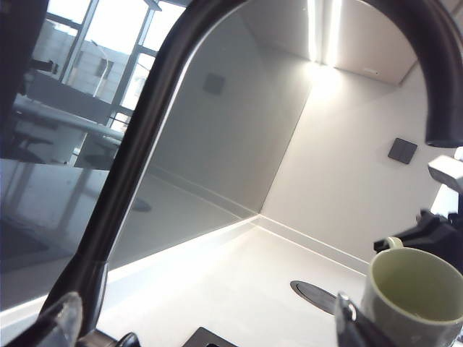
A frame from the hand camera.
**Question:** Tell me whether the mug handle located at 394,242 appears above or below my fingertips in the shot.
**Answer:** above

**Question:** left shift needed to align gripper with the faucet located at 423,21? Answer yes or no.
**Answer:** no

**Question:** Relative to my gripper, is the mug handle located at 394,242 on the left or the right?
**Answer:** right

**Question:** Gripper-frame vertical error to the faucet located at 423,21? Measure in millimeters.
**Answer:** 66 mm up

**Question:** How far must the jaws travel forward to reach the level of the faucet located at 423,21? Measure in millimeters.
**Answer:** 131 mm

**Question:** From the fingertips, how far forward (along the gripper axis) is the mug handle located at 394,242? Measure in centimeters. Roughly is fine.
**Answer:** 24 cm

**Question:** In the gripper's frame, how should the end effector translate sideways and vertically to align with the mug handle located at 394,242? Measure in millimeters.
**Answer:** 191 mm to the right and 178 mm down

